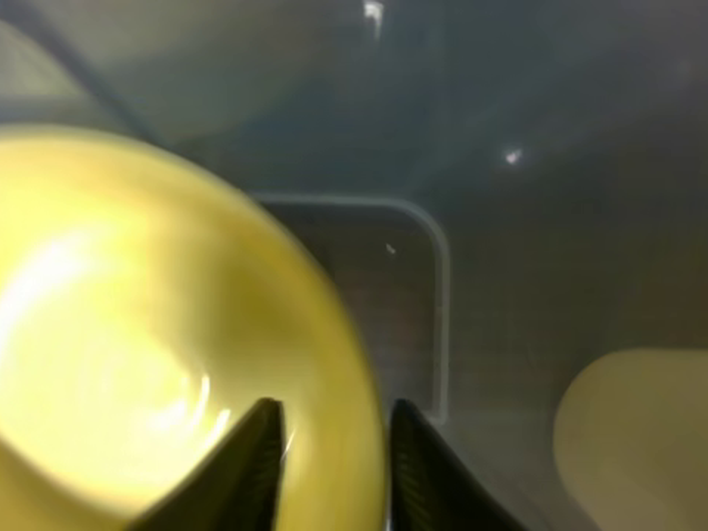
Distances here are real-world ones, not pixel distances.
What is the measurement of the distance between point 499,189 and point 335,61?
0.225 ft

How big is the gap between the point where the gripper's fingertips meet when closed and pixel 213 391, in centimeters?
6.0

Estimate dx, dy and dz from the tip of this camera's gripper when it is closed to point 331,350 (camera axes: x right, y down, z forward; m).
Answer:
(-0.002, -0.008, 0.054)

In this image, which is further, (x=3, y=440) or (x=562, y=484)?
(x=562, y=484)

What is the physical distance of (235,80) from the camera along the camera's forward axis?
0.15m

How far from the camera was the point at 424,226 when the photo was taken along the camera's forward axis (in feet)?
0.52

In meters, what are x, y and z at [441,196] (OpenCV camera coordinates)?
(0.029, -0.023, 0.159)

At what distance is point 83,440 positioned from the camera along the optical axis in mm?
137

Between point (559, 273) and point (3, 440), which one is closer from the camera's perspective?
point (3, 440)

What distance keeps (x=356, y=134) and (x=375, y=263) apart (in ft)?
0.14

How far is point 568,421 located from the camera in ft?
0.54

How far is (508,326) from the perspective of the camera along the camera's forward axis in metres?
0.16

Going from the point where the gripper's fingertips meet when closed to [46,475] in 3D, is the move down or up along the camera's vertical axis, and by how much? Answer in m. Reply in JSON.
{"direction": "down", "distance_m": 0.028}

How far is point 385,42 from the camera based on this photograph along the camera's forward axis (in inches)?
6.21

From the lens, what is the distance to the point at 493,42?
164 mm

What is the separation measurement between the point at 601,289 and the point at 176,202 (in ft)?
0.47

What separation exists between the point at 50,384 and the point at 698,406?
8.37 inches

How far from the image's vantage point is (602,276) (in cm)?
16.7

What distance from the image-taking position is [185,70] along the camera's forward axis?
146 mm

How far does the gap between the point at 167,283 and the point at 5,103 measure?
74 mm

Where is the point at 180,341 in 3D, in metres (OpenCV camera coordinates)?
(-0.052, 0.023, 0.140)

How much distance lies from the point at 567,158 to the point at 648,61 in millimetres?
47

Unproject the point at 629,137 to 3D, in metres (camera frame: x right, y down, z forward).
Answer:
(0.096, -0.044, 0.170)

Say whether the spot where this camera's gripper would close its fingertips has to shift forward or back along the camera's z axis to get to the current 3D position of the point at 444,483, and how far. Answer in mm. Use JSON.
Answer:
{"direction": "back", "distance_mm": 32}
